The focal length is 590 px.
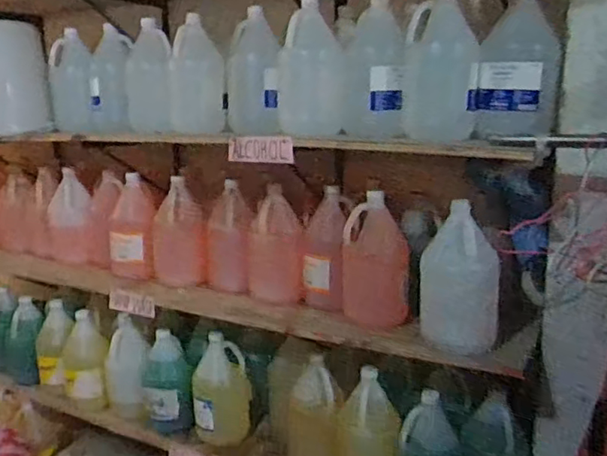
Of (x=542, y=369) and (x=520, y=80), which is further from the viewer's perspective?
(x=542, y=369)

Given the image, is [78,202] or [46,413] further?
[46,413]

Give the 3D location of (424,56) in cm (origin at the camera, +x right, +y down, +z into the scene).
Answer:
(24.6, -34.7, 118.9)

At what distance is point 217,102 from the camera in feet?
5.219

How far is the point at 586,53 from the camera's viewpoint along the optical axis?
3.759ft

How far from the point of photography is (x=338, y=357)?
4.756 ft

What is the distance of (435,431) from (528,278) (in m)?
0.412

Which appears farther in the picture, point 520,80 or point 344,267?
point 344,267

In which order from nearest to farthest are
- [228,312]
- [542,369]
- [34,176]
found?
[542,369]
[228,312]
[34,176]

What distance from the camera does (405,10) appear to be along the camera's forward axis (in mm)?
1243

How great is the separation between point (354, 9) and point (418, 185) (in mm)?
464

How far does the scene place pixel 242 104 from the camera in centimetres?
152.9

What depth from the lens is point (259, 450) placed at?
1.633 metres

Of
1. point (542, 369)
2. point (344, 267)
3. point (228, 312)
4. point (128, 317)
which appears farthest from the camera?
point (128, 317)

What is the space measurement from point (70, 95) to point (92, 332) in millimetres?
742

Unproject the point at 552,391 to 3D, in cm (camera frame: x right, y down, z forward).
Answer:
(53.6, 35.2, 126.3)

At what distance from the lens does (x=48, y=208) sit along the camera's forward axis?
1958 millimetres

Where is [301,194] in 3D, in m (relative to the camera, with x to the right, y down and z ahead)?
(-0.005, -0.096, 1.681)

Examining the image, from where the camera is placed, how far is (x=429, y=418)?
136.4cm

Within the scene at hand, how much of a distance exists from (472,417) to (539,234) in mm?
443

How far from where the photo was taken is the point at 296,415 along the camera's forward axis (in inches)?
62.56

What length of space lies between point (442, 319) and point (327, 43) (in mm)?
664

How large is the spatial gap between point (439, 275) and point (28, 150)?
1.654 meters
